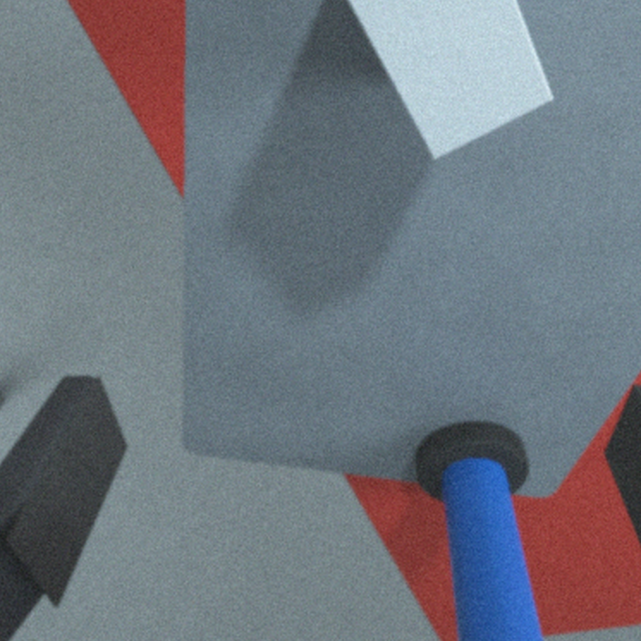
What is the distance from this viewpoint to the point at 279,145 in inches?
11.19

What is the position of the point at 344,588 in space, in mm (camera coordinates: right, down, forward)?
(120, 1195, 2566)

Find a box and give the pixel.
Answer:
[444, 18]

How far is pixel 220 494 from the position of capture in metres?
2.119

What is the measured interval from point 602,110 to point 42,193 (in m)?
1.345

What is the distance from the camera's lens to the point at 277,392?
0.415 m

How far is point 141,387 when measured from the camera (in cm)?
175.4

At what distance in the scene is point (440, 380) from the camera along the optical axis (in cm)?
39.4

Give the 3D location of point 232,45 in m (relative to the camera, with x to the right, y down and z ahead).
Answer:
(-0.042, -0.132, 0.252)

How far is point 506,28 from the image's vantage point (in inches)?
6.02

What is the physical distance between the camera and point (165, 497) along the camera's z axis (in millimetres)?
2155

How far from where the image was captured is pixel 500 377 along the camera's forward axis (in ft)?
1.272

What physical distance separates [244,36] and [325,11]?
0.134 feet
